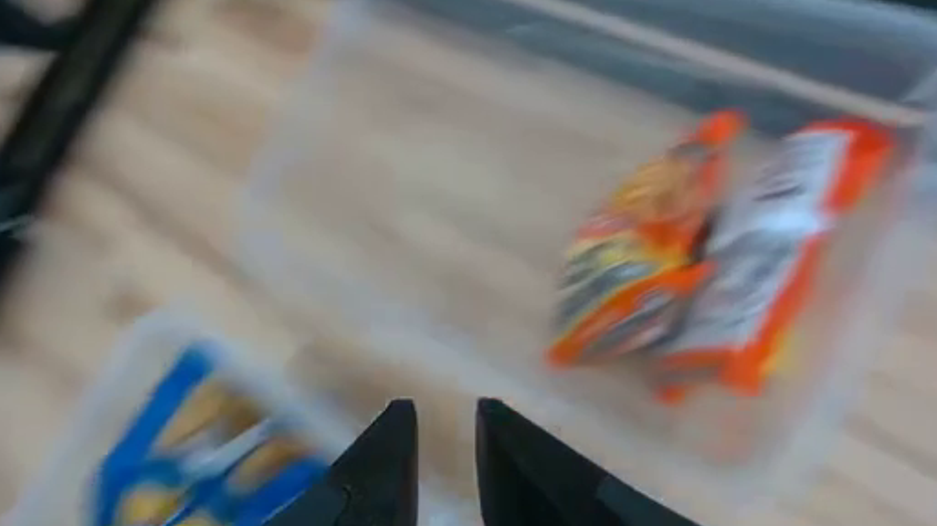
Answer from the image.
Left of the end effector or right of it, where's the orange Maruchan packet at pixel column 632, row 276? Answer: right
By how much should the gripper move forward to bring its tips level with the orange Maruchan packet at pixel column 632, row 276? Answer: 6.9 inches
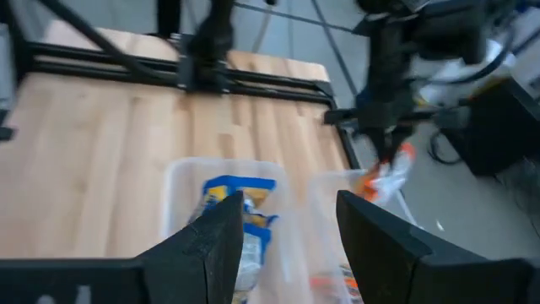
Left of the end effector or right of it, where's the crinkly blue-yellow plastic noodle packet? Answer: left
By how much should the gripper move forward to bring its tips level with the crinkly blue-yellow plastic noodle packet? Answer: 11.4 inches
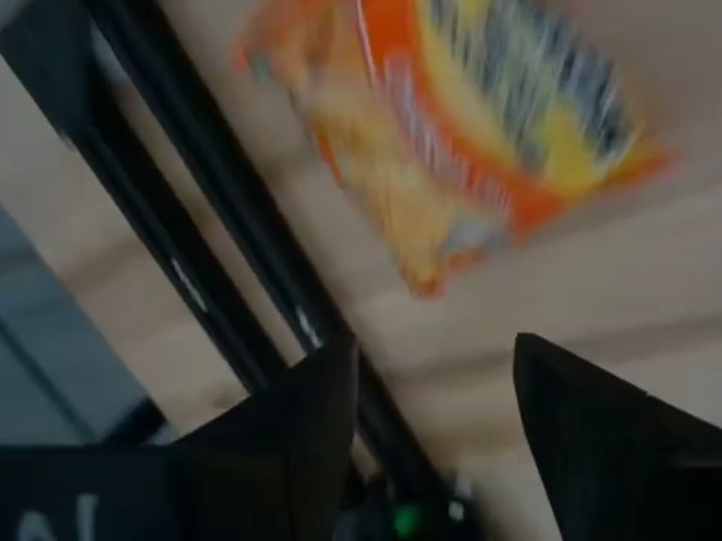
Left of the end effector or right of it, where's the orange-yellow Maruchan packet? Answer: right
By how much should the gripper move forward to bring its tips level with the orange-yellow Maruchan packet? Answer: 2.6 inches
